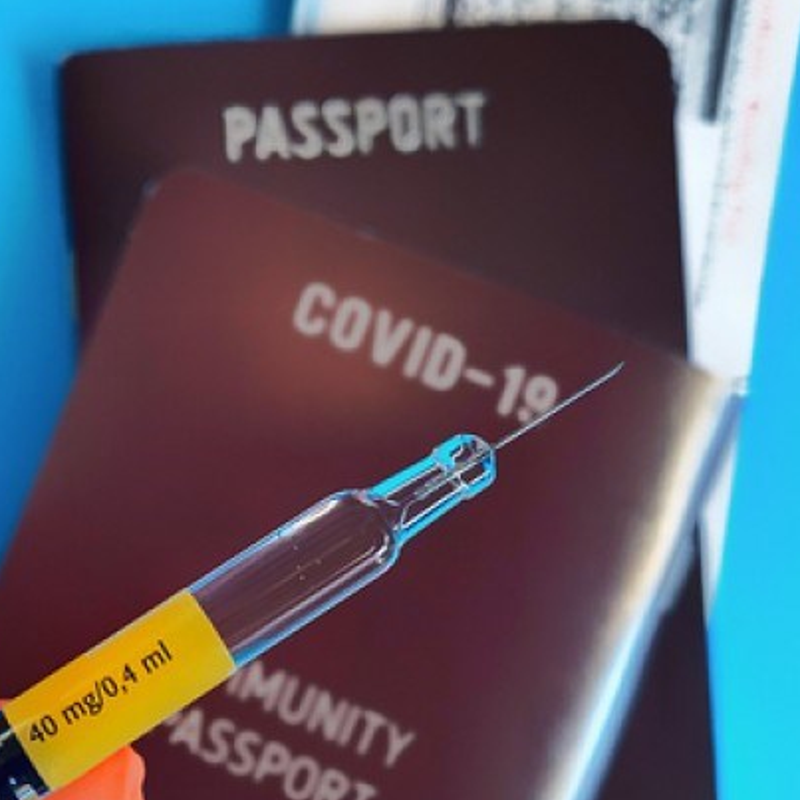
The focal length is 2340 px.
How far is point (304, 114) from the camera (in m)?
0.206
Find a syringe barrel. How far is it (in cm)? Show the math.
Pixel: (336, 550)
Opposite edges: (217, 626), (491, 451)
Size in the image = sqrt((491 - 217)^2 + (626 - 451)^2) = 325 px
Real size: about 2.4 cm
Distance = focal length * real size / size in the image = 2340 * 2.4 / 325 = 17.3 cm
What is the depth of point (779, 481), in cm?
21.3
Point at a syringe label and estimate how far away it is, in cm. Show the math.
Pixel: (120, 689)
Opposite edges: (26, 751), (213, 626)
Size in the image = sqrt((213 - 26)^2 + (751 - 626)^2) = 225 px
Real size: about 1.6 cm
Distance = focal length * real size / size in the image = 2340 * 1.6 / 225 = 16.6 cm
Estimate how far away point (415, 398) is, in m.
0.203
